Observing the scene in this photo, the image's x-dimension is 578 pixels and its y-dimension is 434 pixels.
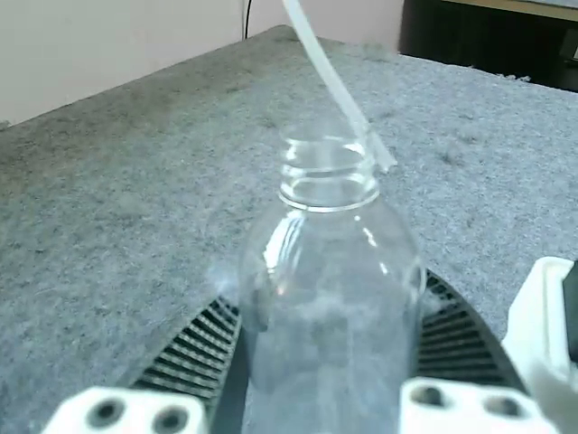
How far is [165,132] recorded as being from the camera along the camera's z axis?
1.405 feet

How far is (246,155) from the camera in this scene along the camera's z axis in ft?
1.296

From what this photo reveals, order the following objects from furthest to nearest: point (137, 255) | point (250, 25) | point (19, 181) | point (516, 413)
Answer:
point (250, 25) → point (19, 181) → point (137, 255) → point (516, 413)

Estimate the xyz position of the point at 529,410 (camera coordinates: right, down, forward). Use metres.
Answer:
(0.042, 0.034, 0.071)

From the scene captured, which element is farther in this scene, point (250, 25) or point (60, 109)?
point (250, 25)

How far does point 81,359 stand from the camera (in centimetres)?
22.8

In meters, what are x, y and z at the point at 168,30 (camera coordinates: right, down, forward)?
(-0.161, -0.249, 0.550)

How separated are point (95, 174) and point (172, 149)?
7.3 centimetres

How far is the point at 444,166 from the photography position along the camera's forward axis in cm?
38.3

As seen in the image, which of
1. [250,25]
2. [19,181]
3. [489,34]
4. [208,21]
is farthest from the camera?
[489,34]

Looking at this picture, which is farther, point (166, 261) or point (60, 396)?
point (166, 261)

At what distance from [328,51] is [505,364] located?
0.617m

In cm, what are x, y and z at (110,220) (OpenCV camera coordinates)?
(-13.9, 0.3, 31.9)

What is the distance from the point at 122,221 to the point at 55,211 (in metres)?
0.058

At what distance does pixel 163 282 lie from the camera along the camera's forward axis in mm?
271

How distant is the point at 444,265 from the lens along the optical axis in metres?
0.286

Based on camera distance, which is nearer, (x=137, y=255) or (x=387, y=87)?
(x=137, y=255)

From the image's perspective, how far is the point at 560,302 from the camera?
0.446ft

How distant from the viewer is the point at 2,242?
300 mm

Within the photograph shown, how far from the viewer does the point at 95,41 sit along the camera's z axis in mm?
474

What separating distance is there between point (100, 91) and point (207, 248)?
0.322m

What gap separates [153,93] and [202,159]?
0.172 metres

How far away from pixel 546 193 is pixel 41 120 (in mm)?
505
